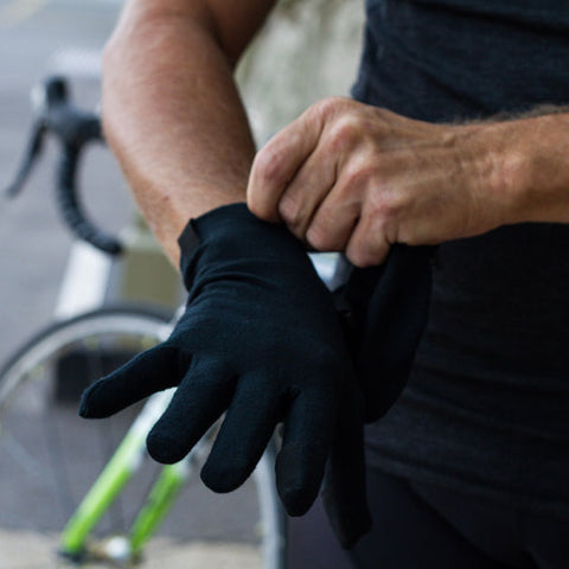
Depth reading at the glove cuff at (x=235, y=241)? 42.0 inches
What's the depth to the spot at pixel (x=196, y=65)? 48.6 inches
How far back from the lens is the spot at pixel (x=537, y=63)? 45.0 inches
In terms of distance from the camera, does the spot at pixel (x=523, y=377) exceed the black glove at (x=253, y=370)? yes
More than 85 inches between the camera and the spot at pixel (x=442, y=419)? no
